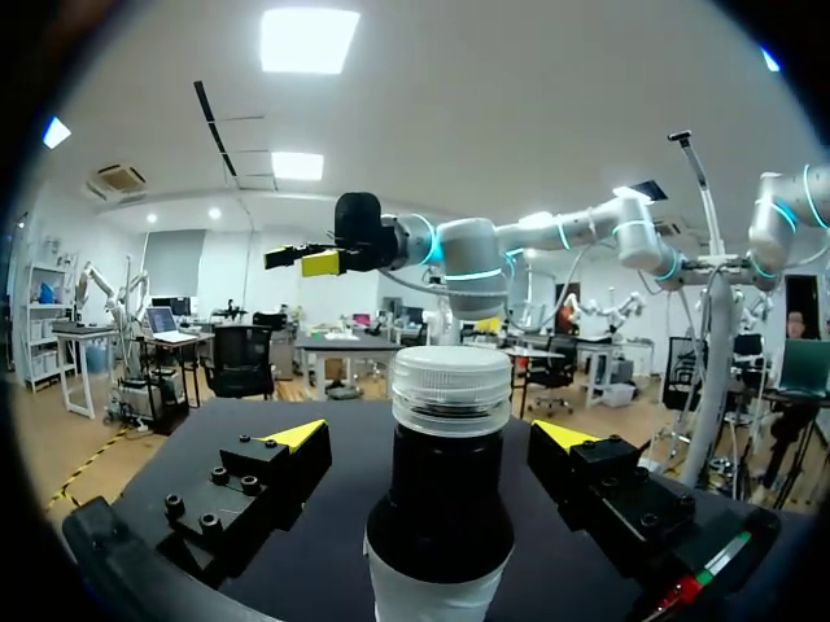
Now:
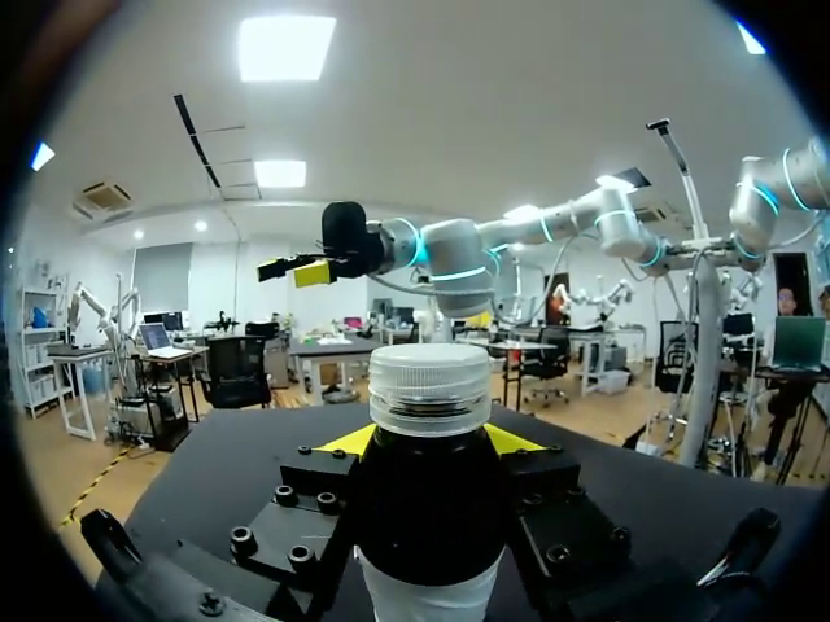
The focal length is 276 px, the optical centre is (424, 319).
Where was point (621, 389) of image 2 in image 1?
[626, 403]
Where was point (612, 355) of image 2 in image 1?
[619, 368]
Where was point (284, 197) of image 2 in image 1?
[300, 190]
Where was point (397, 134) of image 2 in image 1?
[416, 132]
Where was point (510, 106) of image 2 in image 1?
[531, 111]
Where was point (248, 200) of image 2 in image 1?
[263, 190]
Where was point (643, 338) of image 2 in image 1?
[651, 353]
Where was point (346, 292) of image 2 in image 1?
[356, 286]
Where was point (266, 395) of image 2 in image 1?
[269, 386]
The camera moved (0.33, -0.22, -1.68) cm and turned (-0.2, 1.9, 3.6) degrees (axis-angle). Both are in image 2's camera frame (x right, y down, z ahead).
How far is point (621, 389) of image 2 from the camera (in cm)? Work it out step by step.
In image 1: (626, 403)
Lens distortion: too large to triangulate
Depth ≈ 320.4 cm
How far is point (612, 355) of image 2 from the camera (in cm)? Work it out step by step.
In image 1: (619, 368)
Lens distortion: too large to triangulate
Depth ≈ 371.0 cm
